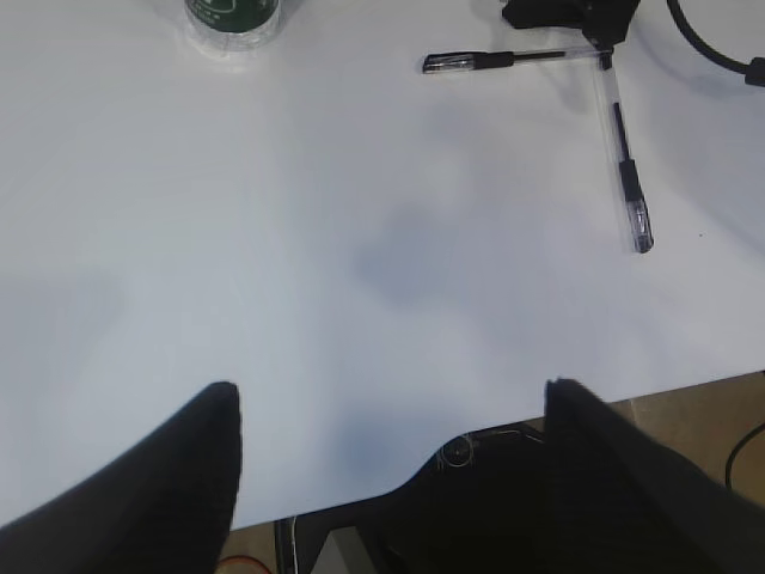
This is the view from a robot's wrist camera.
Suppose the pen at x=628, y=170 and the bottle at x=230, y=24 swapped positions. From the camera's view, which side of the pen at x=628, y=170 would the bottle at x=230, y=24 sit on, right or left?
Right
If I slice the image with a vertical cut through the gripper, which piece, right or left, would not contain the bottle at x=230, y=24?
Right
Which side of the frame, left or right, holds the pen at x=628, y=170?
Right
